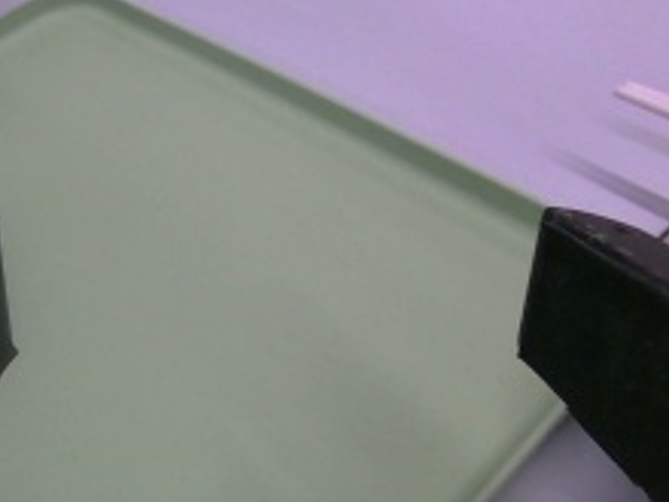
I need to know which is nearer the camera, the spot at pixel <16, 257> or the spot at pixel <542, 22>.
Answer: The spot at pixel <16, 257>.
distance the spot at pixel <16, 257> and the spot at pixel <253, 305>
Give it in cm.
Answer: 10.9 cm.
Estimate how far the spot at pixel <515, 147> lies from the spot at pixel <542, 22> in the physical scene. Give it in cm.
Answer: 9.5 cm.
is the camera less than 10 cm away from the spot at pixel <515, 147>
(yes/no)
Answer: No.
